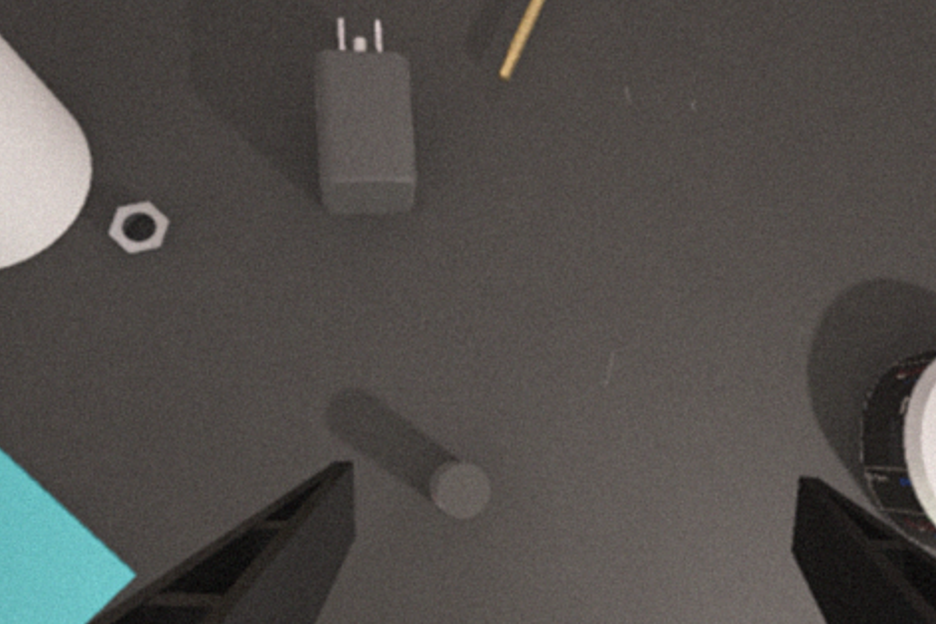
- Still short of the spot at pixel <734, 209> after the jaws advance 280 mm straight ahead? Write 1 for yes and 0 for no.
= 0
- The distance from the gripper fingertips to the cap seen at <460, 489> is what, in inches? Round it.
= 5
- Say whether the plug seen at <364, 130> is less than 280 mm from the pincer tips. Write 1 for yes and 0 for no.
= 1
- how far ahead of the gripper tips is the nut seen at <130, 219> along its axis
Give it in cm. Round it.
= 14
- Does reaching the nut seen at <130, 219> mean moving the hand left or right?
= left
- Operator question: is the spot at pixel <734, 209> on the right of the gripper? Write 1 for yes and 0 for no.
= 1
